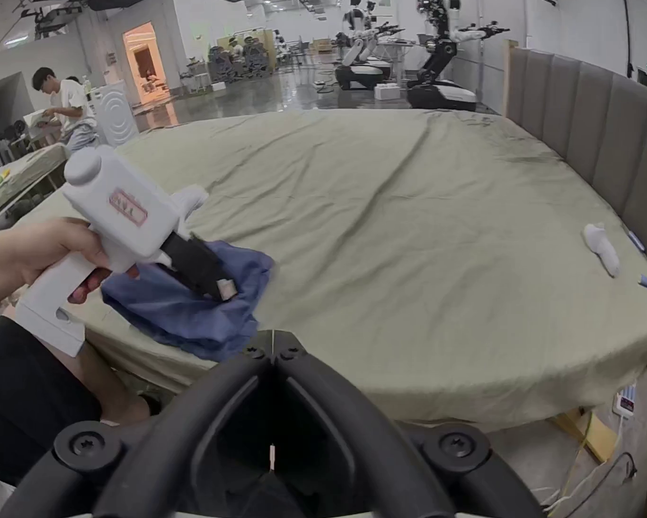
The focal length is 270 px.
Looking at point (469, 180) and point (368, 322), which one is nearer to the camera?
point (368, 322)

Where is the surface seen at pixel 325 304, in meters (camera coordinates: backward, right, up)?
(-0.352, 0.004, -0.060)

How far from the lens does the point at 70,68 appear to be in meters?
3.576

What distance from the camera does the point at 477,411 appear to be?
0.282 meters

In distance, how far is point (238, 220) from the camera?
19.21 inches

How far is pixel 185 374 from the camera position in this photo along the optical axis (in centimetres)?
30.2

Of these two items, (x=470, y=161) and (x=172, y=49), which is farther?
(x=172, y=49)

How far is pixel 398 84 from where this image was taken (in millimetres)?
3062

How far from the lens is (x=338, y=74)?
339.4 cm

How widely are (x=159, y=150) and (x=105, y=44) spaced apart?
805.3 centimetres

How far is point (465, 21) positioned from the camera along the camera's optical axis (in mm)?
1903

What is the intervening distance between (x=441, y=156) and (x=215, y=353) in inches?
27.89

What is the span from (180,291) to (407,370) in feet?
0.940

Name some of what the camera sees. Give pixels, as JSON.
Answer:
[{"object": "grey headboard", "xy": [606, 154]}, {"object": "white sock", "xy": [599, 247]}]

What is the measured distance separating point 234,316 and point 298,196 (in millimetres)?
321

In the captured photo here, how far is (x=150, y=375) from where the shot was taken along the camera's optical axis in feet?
1.093

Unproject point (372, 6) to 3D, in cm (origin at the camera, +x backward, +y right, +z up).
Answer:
(-328.3, 112.4, 427.5)

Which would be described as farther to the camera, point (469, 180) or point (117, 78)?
point (117, 78)
